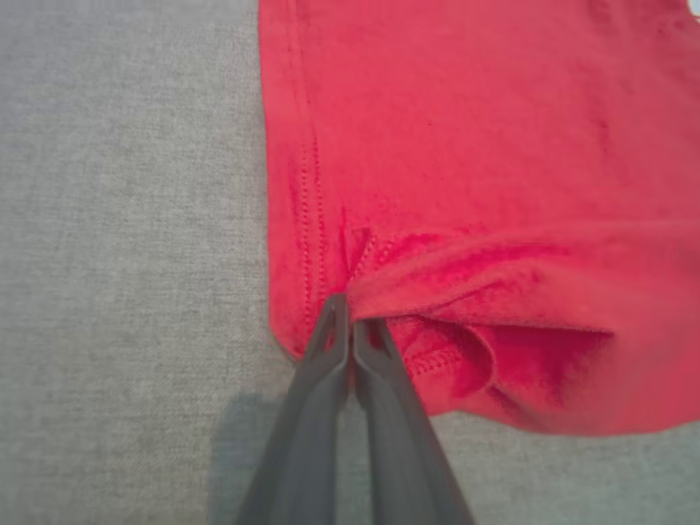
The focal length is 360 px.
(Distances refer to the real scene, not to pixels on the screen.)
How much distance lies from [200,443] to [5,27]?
7.04 inches

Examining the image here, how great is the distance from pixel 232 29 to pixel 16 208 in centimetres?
10.9

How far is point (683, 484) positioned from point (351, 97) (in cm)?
19.3

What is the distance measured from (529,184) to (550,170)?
14 mm

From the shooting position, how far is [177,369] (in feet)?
0.334

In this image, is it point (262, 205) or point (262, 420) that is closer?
point (262, 420)

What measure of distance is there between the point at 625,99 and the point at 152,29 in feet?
0.734

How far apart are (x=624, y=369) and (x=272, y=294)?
0.384ft

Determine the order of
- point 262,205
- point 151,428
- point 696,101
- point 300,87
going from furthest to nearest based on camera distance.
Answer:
point 696,101, point 300,87, point 262,205, point 151,428

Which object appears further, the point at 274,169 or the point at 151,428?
the point at 274,169

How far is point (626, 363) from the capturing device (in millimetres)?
112

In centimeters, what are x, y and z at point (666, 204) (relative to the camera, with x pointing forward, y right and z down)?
(15.3, 14.1, -2.6)

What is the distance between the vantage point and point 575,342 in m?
0.113

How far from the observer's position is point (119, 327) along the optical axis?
10.3cm

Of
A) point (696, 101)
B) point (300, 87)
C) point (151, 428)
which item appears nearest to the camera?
point (151, 428)

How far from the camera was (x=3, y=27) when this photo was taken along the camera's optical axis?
14.0 centimetres

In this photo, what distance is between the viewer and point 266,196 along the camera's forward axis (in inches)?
4.95

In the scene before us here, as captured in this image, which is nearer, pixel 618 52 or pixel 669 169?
pixel 669 169

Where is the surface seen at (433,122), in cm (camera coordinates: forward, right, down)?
(15.2, 3.5, -5.9)

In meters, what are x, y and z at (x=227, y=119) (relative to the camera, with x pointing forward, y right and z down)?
(0.136, -0.045, -0.053)

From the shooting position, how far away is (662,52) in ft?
0.656

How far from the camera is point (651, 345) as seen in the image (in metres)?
0.117

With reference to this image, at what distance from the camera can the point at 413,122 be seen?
150 millimetres
